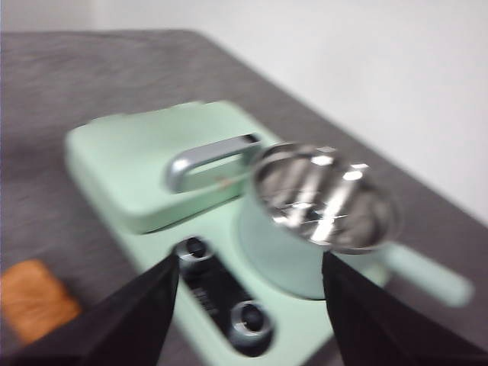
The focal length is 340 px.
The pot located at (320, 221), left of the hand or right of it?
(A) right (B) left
A
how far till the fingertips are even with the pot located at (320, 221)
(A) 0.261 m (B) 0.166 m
A
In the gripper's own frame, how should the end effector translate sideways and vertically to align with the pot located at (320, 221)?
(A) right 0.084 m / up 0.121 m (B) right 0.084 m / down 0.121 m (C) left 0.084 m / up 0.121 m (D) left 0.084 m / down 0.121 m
B
